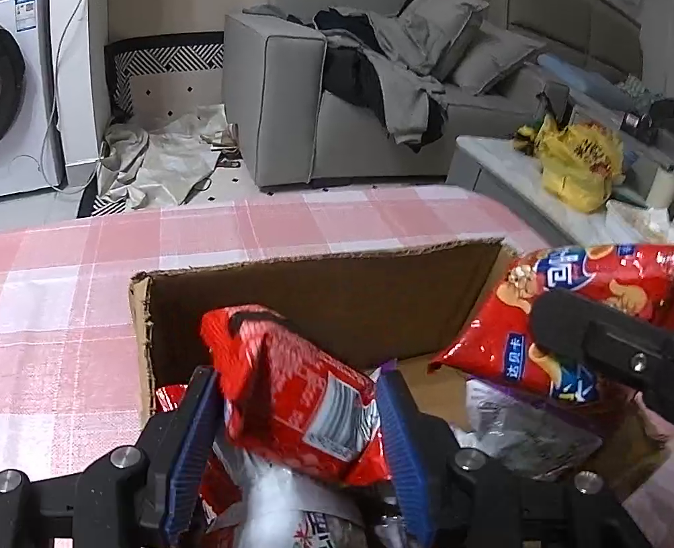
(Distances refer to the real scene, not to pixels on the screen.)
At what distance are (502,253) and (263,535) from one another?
0.837 feet

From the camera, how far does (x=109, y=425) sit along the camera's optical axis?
265 mm

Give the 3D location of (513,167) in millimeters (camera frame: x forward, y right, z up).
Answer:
(1268, 598, 355)

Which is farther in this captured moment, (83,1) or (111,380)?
(83,1)

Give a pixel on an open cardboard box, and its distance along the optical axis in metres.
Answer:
(322, 286), 0.259 metres

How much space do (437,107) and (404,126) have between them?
275 millimetres

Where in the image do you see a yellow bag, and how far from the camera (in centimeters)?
(577, 160), 104.5 centimeters

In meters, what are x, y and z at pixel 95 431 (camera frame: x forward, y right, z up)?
(0.258, -0.181, -0.121)

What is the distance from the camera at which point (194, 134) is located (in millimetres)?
2166

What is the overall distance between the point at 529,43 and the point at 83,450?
9.436 feet

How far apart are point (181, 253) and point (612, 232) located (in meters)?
1.116

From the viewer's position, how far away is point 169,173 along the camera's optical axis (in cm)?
184.0

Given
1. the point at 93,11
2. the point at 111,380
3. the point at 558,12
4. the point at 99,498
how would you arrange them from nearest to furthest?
the point at 99,498
the point at 111,380
the point at 93,11
the point at 558,12

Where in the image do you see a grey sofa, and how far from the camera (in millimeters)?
(355, 137), 1612 millimeters

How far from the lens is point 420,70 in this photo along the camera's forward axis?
1905mm

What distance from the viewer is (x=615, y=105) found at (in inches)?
103.45

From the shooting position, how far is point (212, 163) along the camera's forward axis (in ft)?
6.498

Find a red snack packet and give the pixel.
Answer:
(296, 388)

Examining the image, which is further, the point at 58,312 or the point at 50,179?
the point at 50,179

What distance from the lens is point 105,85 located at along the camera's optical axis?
179.4 cm

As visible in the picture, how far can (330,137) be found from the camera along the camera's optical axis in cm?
157.4
